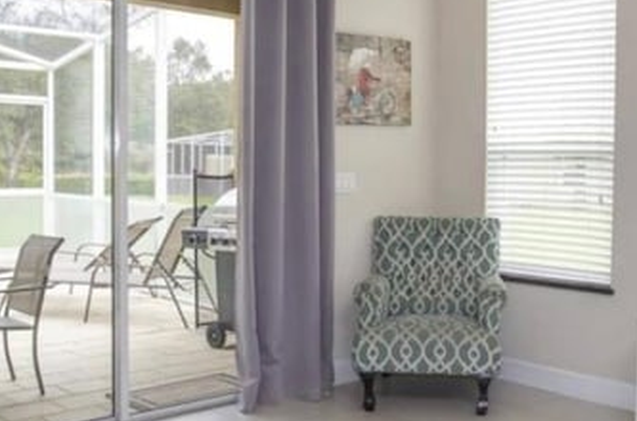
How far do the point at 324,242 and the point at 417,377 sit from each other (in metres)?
0.97

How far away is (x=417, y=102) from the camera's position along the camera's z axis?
5.23 metres

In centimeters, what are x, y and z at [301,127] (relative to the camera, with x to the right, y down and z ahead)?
(-8, -44, 456)

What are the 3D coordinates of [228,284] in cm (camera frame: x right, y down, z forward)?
(-46, 38, 461)

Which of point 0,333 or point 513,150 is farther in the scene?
point 513,150

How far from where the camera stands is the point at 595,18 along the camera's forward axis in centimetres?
443

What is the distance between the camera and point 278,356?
4530 mm

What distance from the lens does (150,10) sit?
4.30 meters

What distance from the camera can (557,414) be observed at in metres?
4.27

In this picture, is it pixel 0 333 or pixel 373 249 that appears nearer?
pixel 0 333

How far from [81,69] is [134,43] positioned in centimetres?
29

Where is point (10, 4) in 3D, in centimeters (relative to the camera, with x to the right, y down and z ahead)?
(-132, -89, 390)

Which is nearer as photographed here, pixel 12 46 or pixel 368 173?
pixel 12 46

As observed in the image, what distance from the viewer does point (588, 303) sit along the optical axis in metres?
4.51

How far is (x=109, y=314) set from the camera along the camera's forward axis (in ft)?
13.9

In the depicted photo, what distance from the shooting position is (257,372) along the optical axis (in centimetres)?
445

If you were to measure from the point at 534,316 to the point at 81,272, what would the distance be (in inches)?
95.2

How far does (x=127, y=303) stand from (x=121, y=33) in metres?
1.27

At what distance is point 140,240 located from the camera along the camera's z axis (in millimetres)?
4304

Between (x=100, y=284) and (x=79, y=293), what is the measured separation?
0.33 feet

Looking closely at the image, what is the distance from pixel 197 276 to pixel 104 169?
757mm
